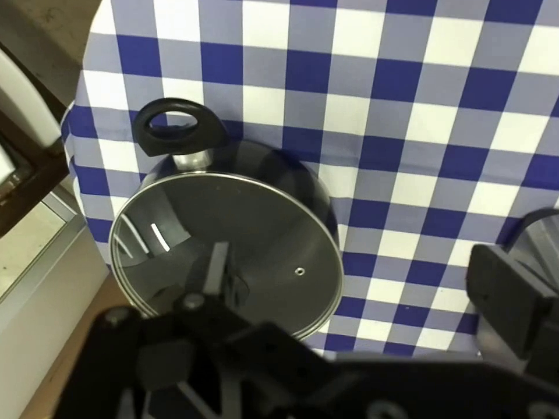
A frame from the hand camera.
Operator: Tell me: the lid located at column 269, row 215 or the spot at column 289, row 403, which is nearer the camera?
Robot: the spot at column 289, row 403
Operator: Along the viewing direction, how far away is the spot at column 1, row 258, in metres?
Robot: 1.735 m
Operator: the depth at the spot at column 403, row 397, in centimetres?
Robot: 8.4 cm
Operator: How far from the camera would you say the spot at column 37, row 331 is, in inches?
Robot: 43.5 in
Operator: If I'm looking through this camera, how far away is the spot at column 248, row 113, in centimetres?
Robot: 46.3 cm
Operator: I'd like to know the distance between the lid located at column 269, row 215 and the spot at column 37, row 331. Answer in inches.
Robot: 36.3 in
